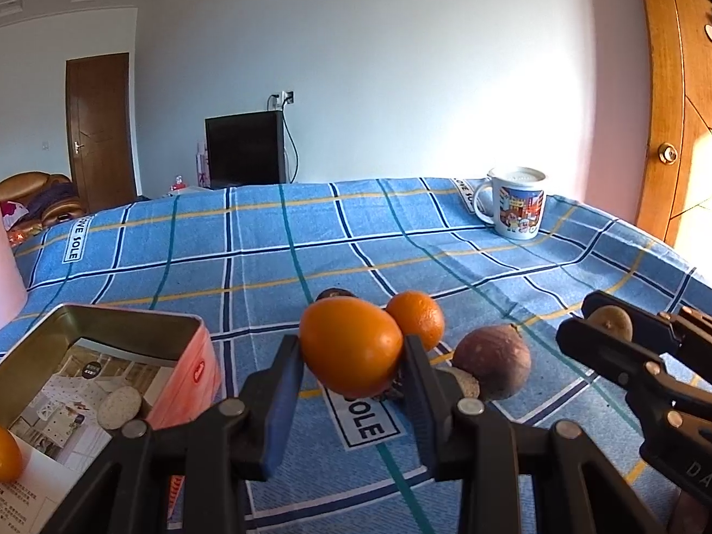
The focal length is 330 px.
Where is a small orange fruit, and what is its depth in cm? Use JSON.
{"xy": [350, 340], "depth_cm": 10.5}
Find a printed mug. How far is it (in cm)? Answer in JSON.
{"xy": [516, 188], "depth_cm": 42.5}
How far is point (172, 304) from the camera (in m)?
0.286
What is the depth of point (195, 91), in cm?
225.3
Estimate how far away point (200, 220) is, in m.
0.412
